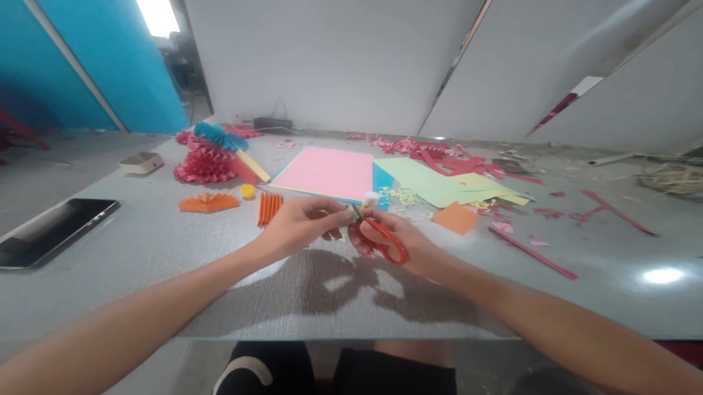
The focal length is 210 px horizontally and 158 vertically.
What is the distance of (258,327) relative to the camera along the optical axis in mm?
201

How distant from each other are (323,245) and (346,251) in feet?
0.12

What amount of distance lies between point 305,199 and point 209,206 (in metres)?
0.23

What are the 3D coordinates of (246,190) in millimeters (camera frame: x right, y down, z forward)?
(-215, -20, 400)

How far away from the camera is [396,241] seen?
0.22 metres

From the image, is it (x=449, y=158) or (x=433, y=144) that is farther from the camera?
(x=433, y=144)

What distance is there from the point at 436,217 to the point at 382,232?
258mm

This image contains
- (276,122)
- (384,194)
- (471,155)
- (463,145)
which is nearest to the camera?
(384,194)

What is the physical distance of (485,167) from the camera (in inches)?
29.51

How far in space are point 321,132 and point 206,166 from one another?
539 mm

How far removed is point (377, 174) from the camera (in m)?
0.59

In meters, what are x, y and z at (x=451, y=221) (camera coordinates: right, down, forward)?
(0.194, 0.067, 0.444)

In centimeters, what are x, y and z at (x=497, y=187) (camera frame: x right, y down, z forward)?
(36.2, -2.9, 59.0)

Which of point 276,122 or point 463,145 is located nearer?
point 276,122

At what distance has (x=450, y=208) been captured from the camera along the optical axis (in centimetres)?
48.2

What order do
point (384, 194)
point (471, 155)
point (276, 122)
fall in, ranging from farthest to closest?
point (471, 155) → point (276, 122) → point (384, 194)

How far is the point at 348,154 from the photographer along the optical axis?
0.69m

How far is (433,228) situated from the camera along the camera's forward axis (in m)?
0.42

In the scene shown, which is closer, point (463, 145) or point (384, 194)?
point (384, 194)

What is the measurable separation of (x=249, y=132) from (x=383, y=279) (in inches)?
29.66

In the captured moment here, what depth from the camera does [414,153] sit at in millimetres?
771

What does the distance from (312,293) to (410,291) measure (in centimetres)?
13.2

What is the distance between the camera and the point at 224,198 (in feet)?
1.22
